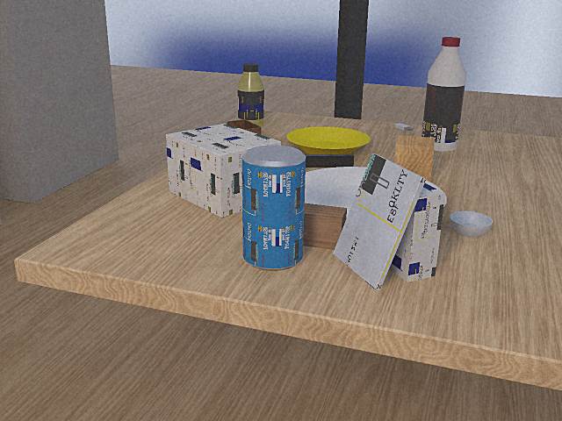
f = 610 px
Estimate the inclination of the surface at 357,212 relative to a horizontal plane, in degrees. 69°
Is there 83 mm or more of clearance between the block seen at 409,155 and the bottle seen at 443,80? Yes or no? yes
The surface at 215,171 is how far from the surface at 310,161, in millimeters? 248 mm
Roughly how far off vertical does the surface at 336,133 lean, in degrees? 57°
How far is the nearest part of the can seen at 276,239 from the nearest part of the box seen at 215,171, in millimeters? 98 mm
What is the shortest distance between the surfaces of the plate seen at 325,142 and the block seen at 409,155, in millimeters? 72 mm
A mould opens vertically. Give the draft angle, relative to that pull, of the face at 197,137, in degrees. 90°
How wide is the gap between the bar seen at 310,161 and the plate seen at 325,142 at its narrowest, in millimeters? 19 mm
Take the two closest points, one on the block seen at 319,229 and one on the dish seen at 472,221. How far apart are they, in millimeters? 133 mm
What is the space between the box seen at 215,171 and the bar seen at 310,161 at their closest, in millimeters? 126 mm
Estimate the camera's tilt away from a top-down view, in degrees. 68°
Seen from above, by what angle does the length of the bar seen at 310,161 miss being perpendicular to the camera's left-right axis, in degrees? 85°
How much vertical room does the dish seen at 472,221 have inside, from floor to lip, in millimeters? 14 mm
